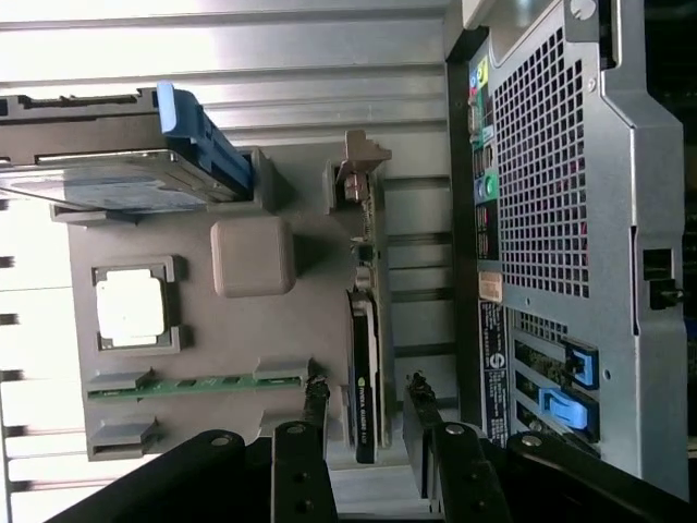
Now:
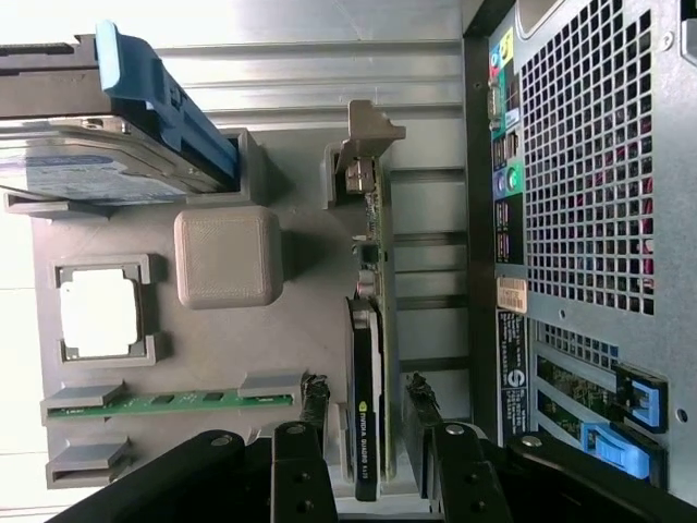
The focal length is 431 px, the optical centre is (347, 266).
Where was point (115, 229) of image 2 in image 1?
[143, 234]
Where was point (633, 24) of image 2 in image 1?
[570, 68]
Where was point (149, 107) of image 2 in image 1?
[193, 142]
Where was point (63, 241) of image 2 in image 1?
[97, 245]
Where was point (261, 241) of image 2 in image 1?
[279, 243]
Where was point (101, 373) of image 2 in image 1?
[132, 360]
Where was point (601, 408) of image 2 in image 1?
[557, 377]
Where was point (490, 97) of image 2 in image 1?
[470, 114]
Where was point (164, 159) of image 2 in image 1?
[196, 177]
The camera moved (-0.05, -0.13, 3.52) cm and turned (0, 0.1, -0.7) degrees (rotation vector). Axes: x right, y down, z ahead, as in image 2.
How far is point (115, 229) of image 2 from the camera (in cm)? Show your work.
Same point in image 1: (143, 234)
Lens distortion: small
Corrected for the turn = (143, 234) rotated by (0, -0.1, 0.7) degrees = (142, 231)
Parallax in x = 142 − 115 = 27 px
Pixels from centre = 142 − 347 = -205 px
Depth = (focal length × move right − pixels from centre × move ahead) / parallax = (431 × (-0.05) − (-205) × 3.52) / 27 = (-21.55 − (-721.6)) / 27 = 700.05 / 27 = 25.9 cm
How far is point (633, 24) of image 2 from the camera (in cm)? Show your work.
Same point in image 1: (570, 68)
Lens distortion: small
Corrected for the turn = (570, 68) rotated by (0, -0.1, 0.7) degrees = (571, 71)
Parallax in x = 571 − 633 = -62 px
Pixels from centre = 571 − 347 = 224 px
Depth = (focal length × move right − pixels from centre × move ahead) / parallax = (431 × (-0.05) − 224 × 3.52) / (-62) = (-21.55 − 788.48) / (-62) = -810.03 / (-62) = 13.1 cm
